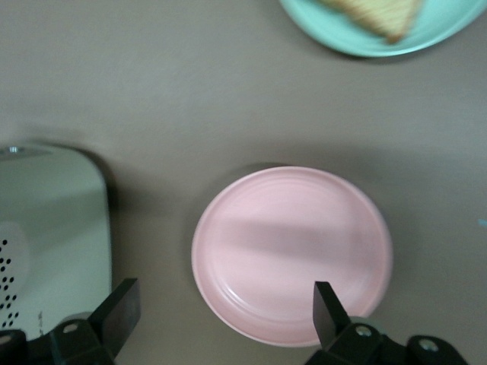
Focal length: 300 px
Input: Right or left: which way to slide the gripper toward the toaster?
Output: left
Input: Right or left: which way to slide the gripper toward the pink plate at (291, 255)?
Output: right
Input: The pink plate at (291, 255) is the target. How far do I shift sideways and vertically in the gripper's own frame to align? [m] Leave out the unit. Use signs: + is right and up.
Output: (0.06, -0.03)
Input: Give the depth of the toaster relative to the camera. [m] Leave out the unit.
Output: 0.22
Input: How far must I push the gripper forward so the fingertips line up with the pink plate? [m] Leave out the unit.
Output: 0.15
